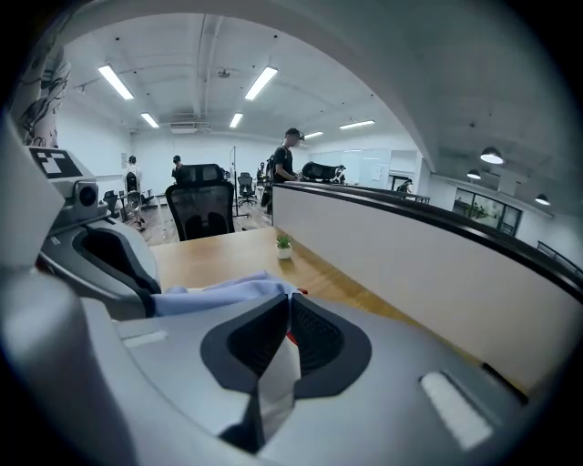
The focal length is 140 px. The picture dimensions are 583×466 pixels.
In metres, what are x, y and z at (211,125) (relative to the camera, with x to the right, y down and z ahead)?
(-2.975, -3.844, 4.022)

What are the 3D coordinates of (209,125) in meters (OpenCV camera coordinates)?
(-3.028, -3.782, 3.925)

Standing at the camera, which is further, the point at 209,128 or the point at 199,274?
the point at 209,128

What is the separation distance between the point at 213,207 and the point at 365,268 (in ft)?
3.549

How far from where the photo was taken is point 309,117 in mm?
4476

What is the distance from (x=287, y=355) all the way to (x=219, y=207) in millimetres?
1086

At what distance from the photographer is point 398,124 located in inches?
117.37

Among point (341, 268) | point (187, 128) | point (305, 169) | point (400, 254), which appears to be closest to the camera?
point (400, 254)

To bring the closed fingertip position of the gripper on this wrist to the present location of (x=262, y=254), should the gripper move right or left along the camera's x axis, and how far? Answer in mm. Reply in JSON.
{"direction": "left", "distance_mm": 103}

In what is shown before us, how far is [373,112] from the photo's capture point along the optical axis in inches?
129.76

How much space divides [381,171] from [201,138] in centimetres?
651.0

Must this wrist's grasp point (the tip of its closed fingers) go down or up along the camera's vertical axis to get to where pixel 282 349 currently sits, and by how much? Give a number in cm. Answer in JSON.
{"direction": "down", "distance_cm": 16.7}

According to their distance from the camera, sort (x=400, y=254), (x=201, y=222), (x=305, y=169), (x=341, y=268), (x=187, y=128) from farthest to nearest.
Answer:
(x=187, y=128) > (x=305, y=169) > (x=201, y=222) > (x=341, y=268) > (x=400, y=254)

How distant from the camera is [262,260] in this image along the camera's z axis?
0.480 m

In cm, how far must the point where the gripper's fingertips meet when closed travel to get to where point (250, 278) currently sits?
30.7

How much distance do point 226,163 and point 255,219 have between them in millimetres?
3174

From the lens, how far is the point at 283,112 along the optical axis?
4.158 m

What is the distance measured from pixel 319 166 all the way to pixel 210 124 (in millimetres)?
5445

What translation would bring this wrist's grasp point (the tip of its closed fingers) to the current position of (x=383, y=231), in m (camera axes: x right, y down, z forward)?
(0.235, -0.043, 0.200)

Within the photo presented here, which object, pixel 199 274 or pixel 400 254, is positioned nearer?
pixel 400 254

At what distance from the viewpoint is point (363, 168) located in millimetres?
4397

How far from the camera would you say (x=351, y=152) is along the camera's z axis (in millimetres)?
4638

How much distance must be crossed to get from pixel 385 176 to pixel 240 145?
5.458 m

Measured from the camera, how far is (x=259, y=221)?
3.162 meters

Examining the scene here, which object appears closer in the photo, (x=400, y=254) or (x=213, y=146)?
(x=400, y=254)

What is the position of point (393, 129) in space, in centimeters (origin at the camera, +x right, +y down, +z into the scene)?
(319.9, -309.4, 319.9)

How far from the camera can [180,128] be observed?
346.8 centimetres
